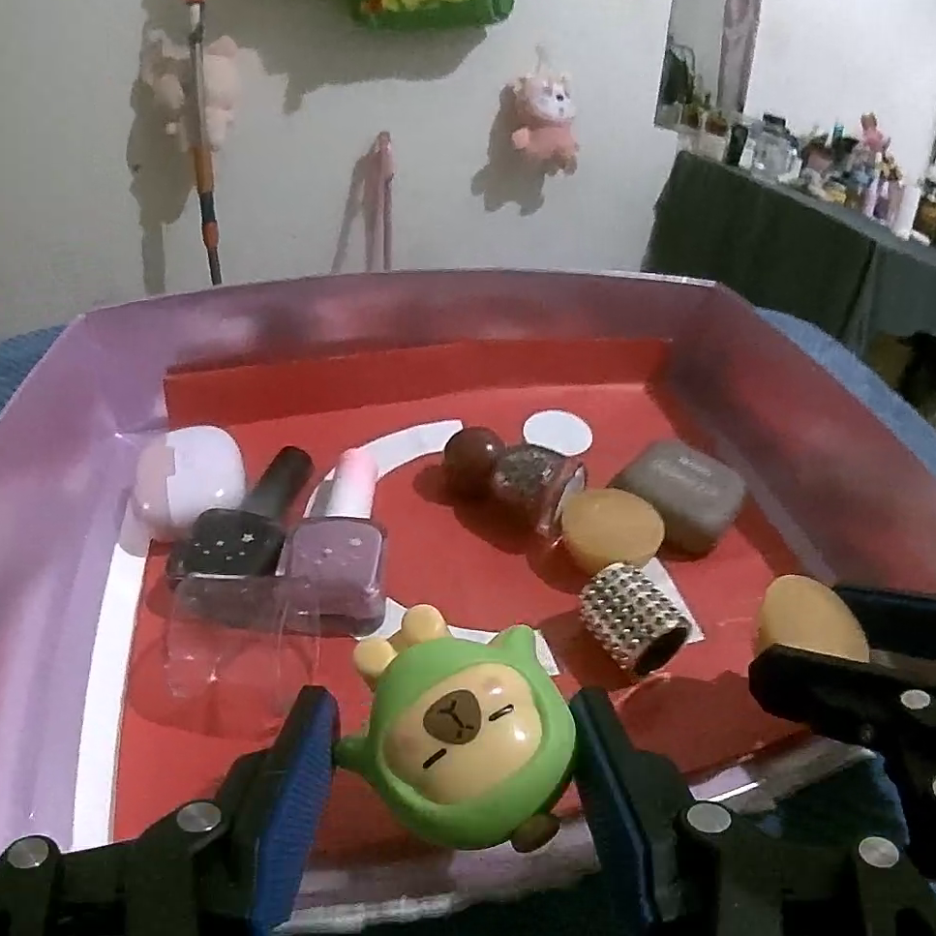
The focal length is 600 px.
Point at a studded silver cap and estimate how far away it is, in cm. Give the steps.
Position in the image: (632, 624)
Endpoints: (601, 648), (662, 588)
Apparent size = √((662 - 601)² + (648 - 588)²) = 86 px
Actual size ≈ 2.6 cm
Depth = focal length × actual size / apparent size = 600 × 2.6 / 86 = 18.1 cm
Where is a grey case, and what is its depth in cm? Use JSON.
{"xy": [680, 498], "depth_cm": 21.6}
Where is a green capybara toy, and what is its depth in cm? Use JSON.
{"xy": [468, 755], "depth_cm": 9.6}
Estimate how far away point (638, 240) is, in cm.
141.5
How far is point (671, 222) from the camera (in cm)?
133.7
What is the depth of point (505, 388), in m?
0.286
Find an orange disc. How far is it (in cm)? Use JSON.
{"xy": [613, 532], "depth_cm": 20.4}
